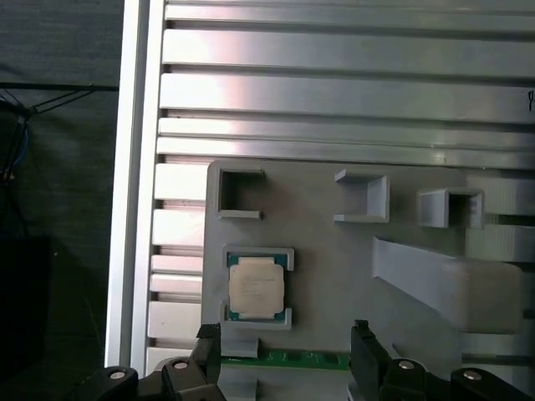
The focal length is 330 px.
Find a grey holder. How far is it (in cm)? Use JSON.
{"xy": [445, 208], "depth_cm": 23.7}
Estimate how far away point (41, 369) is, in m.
1.131
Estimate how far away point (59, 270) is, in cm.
114.3
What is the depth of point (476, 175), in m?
0.283
